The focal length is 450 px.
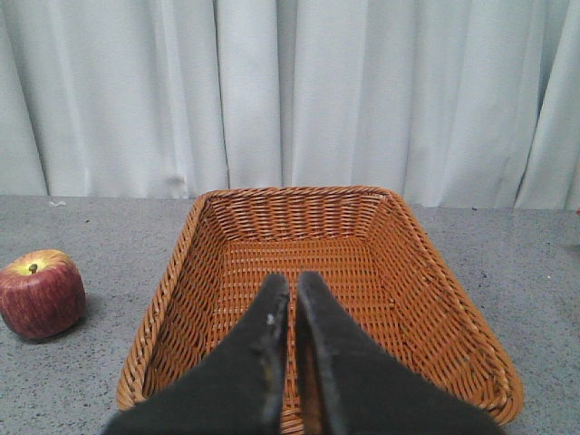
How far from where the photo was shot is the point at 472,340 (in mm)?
312

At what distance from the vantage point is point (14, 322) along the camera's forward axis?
14.57 inches

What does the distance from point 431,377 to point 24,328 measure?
32.8 centimetres

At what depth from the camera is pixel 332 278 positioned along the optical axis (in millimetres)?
461

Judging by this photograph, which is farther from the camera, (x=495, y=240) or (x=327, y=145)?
(x=327, y=145)

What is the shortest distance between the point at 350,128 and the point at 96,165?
37.8 cm

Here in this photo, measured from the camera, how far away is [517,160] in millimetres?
625

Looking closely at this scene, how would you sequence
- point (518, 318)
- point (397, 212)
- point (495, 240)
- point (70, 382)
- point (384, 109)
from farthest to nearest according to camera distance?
point (384, 109)
point (495, 240)
point (397, 212)
point (518, 318)
point (70, 382)

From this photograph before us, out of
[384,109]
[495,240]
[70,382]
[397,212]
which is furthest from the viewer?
[384,109]

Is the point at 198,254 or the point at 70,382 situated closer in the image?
the point at 70,382

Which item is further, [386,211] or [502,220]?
[502,220]

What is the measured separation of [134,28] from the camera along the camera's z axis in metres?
0.58

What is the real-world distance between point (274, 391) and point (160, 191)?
0.65 meters

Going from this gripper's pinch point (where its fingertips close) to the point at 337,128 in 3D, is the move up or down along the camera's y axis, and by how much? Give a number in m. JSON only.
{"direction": "up", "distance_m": 0.132}

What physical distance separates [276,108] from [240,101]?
0.05m

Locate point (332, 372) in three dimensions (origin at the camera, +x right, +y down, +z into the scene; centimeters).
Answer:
(0.6, 2.5, 6.6)

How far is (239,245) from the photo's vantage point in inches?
20.72

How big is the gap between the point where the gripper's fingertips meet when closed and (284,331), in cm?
3.4

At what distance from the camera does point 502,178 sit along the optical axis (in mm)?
638

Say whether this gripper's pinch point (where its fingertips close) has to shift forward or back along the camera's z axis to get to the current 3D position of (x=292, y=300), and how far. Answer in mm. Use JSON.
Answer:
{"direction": "back", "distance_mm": 21}

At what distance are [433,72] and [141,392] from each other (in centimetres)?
53.0

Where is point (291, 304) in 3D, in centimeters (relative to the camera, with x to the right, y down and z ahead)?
(0.0, 2.2, 9.3)

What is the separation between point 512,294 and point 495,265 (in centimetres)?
5.7

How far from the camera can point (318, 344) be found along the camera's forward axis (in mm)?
75

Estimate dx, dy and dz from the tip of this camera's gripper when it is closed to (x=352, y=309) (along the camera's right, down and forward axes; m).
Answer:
(0.058, 0.070, 0.302)

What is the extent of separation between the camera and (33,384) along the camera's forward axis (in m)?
0.35

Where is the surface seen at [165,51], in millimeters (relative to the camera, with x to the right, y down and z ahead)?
(-165, -195, 592)
